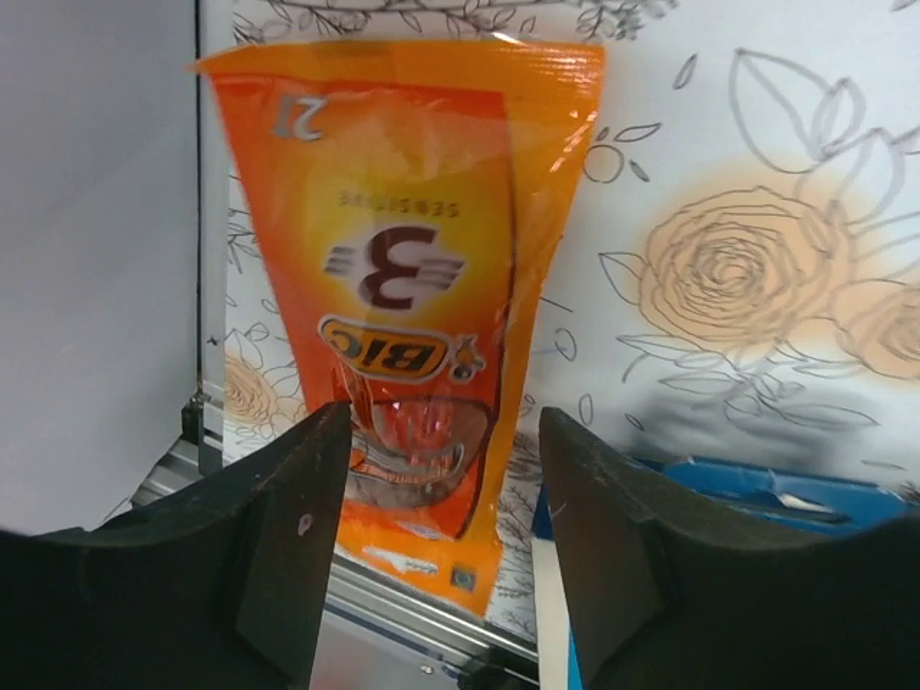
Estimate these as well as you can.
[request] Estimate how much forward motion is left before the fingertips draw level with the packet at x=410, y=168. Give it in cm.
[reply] 1.6 cm
